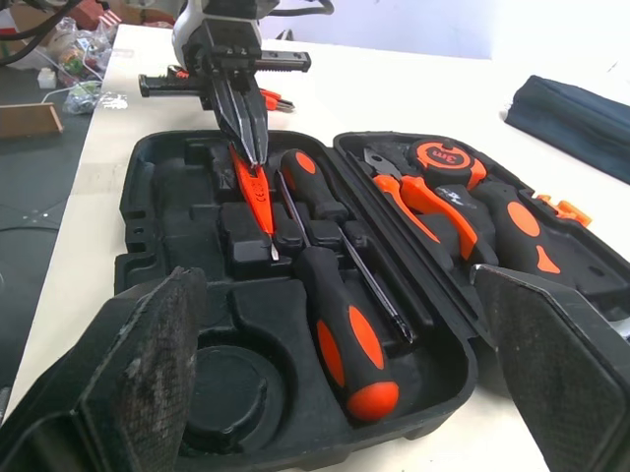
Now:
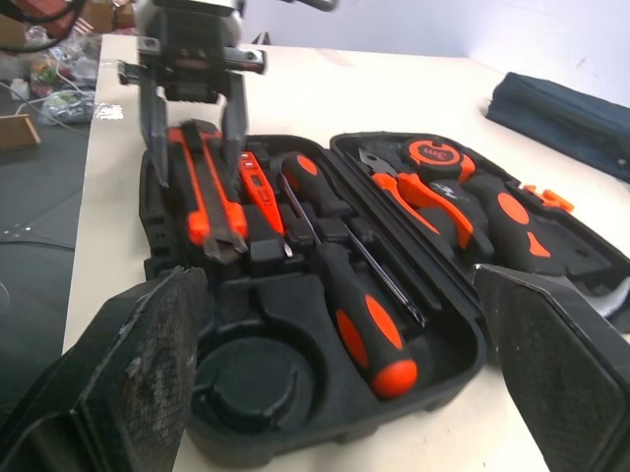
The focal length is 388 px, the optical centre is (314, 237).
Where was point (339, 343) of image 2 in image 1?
[315, 357]
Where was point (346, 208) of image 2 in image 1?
[342, 211]
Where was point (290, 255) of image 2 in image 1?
[276, 257]
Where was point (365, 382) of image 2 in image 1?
[339, 403]
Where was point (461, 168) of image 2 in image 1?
[470, 173]
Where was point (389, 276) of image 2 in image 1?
[380, 286]
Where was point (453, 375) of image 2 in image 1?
[438, 400]
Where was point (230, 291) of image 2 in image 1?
[208, 293]
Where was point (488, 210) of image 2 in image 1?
[496, 220]
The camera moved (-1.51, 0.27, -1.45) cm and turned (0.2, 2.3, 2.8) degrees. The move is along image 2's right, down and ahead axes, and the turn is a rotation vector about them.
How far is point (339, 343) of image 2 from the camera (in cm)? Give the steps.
Match in image 1: (315, 357)
Lens distortion: small
Corrected for the turn = (315, 357) rotated by (-0.2, -2.3, -2.8) degrees = (305, 359)
Shift in x = 305 - 339 = -34 px
Pixels from centre = 305 - 314 = -9 px
Depth = (focal length * move right - pixels from centre * move ahead) / shift = (388 * (-1.51) - (-9) * (-1.45)) / (-34) = (-585.88 - 13.05) / (-34) = -598.93 / (-34) = 17.6 cm
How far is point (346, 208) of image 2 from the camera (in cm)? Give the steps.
Match in image 1: (342, 211)
Lens distortion: small
Corrected for the turn = (342, 211) rotated by (-0.2, -2.3, -2.8) degrees = (325, 211)
Shift in x = 325 - 346 = -21 px
Pixels from centre = 325 - 314 = 11 px
Depth = (focal length * move right - pixels from centre * move ahead) / shift = (388 * (-1.51) - 11 * (-1.45)) / (-21) = (-585.88 - (-15.95)) / (-21) = -569.93 / (-21) = 27.1 cm
